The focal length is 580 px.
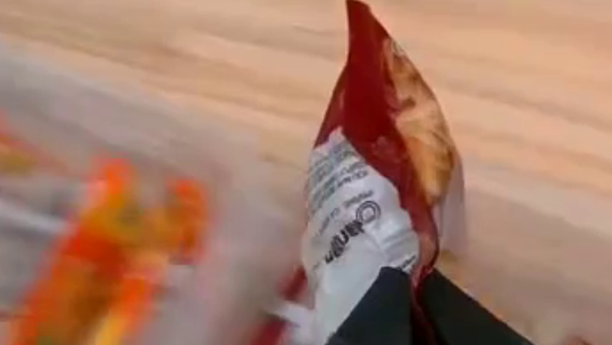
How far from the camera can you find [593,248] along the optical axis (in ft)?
1.148

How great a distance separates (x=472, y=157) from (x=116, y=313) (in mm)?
250

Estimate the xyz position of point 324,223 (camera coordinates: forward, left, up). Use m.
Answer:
(0.123, -0.004, -0.011)

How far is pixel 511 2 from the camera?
1.456 feet

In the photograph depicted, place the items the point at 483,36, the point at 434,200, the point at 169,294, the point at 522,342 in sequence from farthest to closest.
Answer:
the point at 483,36 → the point at 169,294 → the point at 434,200 → the point at 522,342

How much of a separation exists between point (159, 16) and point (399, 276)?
501 millimetres

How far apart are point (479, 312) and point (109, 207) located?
0.934 feet

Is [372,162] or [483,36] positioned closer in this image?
[372,162]

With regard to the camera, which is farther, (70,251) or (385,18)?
(385,18)

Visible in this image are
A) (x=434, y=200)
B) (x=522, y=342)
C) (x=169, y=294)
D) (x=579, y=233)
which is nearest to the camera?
(x=522, y=342)

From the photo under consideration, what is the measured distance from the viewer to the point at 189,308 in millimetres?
296

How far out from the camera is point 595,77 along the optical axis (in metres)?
0.398

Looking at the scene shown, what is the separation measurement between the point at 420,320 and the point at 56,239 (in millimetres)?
303

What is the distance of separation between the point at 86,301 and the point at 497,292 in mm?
244

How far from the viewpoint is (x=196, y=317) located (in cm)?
29.3

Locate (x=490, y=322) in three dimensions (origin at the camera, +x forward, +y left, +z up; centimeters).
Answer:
(7.7, -2.6, -2.1)

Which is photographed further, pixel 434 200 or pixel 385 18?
pixel 385 18

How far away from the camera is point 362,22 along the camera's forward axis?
0.416 ft

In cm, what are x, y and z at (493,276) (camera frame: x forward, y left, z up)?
(36.2, -12.2, -6.8)

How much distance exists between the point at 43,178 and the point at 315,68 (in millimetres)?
218

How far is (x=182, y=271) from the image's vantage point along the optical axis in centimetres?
30.6

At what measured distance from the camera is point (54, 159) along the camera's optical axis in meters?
0.382

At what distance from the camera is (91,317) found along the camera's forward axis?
0.318 metres
